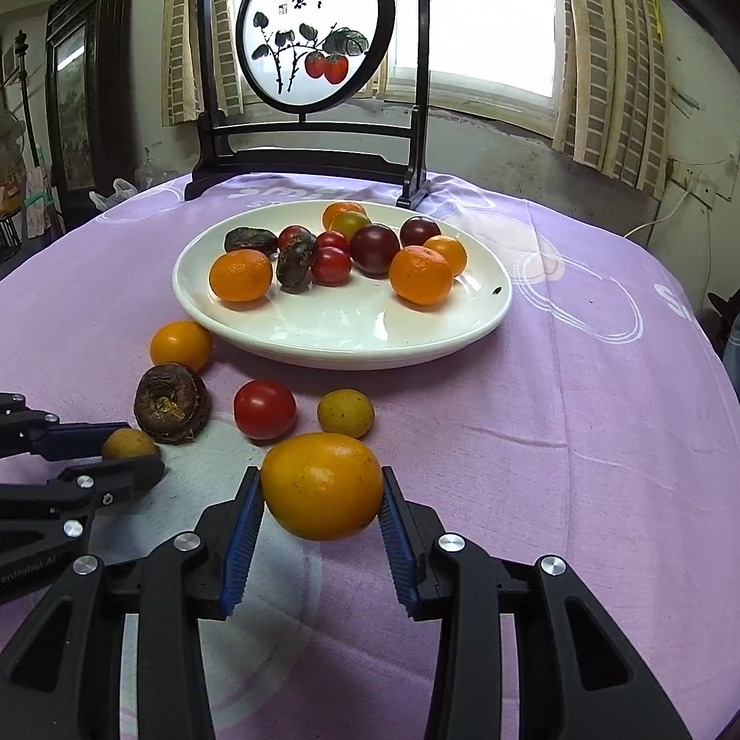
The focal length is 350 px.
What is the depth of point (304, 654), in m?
0.107
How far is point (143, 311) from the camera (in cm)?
25.8
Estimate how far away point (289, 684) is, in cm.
9.8
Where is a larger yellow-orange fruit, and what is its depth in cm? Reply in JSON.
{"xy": [321, 484], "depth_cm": 9.6}
